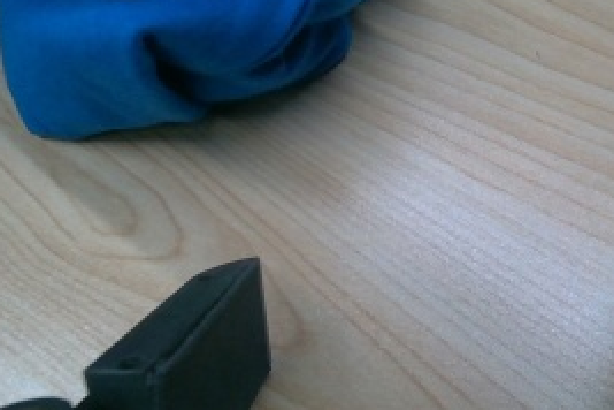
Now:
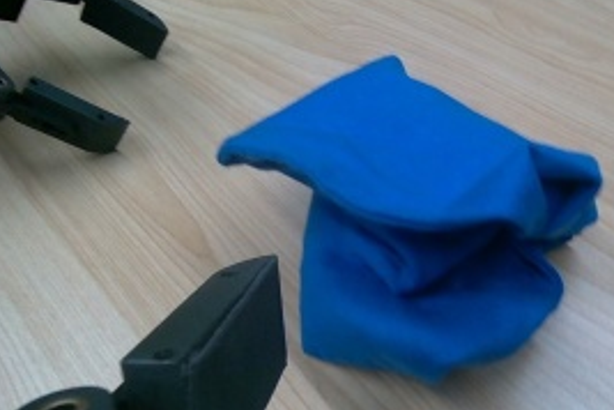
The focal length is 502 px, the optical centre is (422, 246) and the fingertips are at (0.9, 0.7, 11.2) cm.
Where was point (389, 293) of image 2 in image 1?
out of view
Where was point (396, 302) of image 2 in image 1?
out of view
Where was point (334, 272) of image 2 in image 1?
out of view
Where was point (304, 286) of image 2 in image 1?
[1, 23]
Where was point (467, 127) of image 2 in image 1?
out of view
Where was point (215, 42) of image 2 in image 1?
out of view
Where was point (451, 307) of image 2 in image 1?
out of view
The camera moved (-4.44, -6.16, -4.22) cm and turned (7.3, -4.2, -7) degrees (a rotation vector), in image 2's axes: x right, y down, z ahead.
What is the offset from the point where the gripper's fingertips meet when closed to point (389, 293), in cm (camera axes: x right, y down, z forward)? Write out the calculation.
In image 1: out of view, so can't triangulate
Estimated depth ≈ 15.7 cm
Right of the camera = (x − centre x) × depth / focal length = (389 − 422) × 15.7 / 502 = -1.0 cm
Down from the camera = (y − centre y) × depth / focal length = (293 − 246) × 15.7 / 502 = 1.5 cm
From the fingertips = (right, down, depth) − fingertips = (-1.0, 1.5, 15.7) − (0.9, 0.7, 11.2) = (-1.9, 0.8, 4.5) cm
Would the fingertips close on that exact spot? no
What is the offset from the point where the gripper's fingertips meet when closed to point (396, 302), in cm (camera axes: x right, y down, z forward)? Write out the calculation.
In image 1: out of view, so can't triangulate
Estimated depth ≈ 15.4 cm
Right of the camera = (x − centre x) × depth / focal length = (396 − 422) × 15.4 / 502 = -0.8 cm
Down from the camera = (y − centre y) × depth / focal length = (302 − 246) × 15.4 / 502 = 1.7 cm
From the fingertips = (right, down, depth) − fingertips = (-0.8, 1.7, 15.4) − (0.9, 0.7, 11.2) = (-1.7, 1.0, 4.2) cm
Would the fingertips close on that exact spot? no
